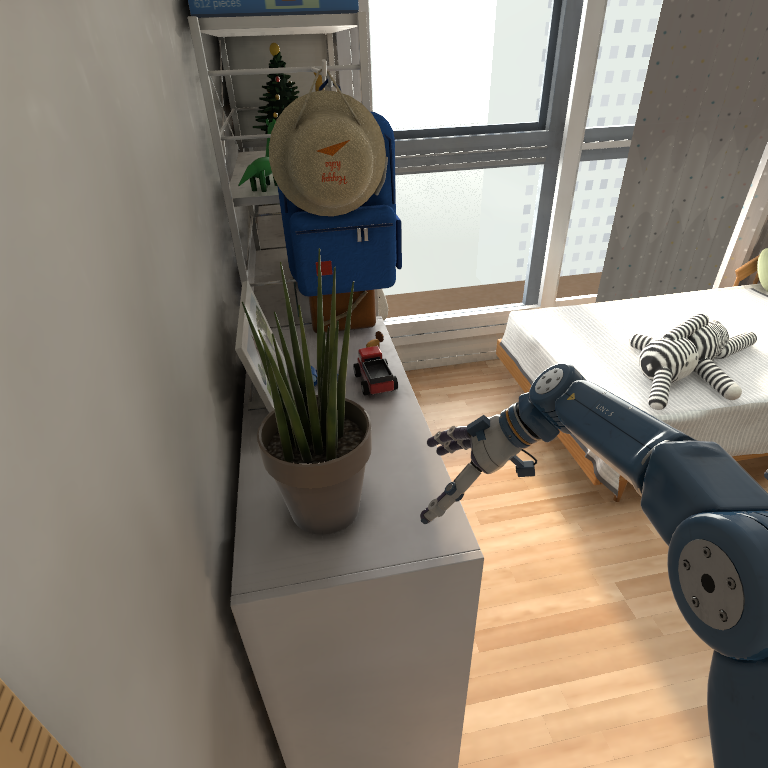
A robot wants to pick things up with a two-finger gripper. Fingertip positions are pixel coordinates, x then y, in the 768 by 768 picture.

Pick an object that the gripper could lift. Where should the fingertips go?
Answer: [[360, 391], [401, 386]]

